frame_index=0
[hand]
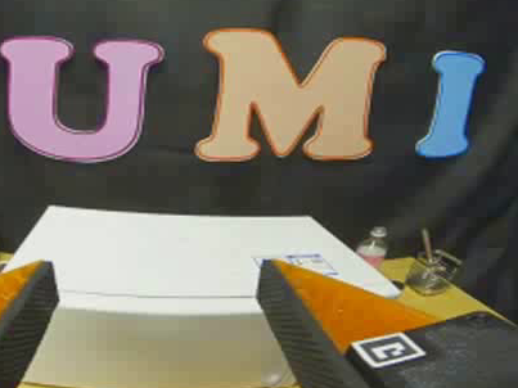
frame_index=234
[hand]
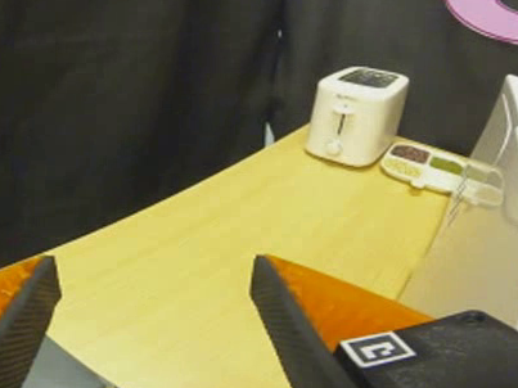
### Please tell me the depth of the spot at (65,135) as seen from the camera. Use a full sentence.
The distance from the camera to the spot at (65,135) is 55.6 centimeters.

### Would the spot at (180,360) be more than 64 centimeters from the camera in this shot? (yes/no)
no

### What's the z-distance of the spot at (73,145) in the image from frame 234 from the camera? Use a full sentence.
From the lens, the spot at (73,145) in the image from frame 234 is about 57.6 centimeters away.

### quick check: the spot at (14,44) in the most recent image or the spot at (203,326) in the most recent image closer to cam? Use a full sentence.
Of the spot at (14,44) in the most recent image and the spot at (203,326) in the most recent image, the lower depth value goes to the spot at (203,326) in the most recent image.

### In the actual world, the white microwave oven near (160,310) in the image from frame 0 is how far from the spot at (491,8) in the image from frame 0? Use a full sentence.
Measured in 3D, the distance from the white microwave oven near (160,310) in the image from frame 0 to the spot at (491,8) in the image from frame 0 is 100.0 centimeters.

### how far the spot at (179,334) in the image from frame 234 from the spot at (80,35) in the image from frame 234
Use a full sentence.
The distance of the spot at (179,334) in the image from frame 234 from the spot at (80,35) in the image from frame 234 is about 45.7 centimeters.

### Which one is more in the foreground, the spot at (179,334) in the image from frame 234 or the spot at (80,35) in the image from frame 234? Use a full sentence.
Measured from the camera, the closer of the spot at (179,334) in the image from frame 234 and the spot at (80,35) in the image from frame 234 is the spot at (179,334) in the image from frame 234.

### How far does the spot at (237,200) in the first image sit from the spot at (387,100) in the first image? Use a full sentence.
The spot at (237,200) in the first image lies at a distance from the spot at (387,100) in the first image of about 39.2 centimeters.

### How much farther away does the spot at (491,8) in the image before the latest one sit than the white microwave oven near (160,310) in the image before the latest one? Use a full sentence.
The distance from the camera to the spot at (491,8) in the image before the latest one exceeds that to the white microwave oven near (160,310) in the image before the latest one by 43.6 centimeters.

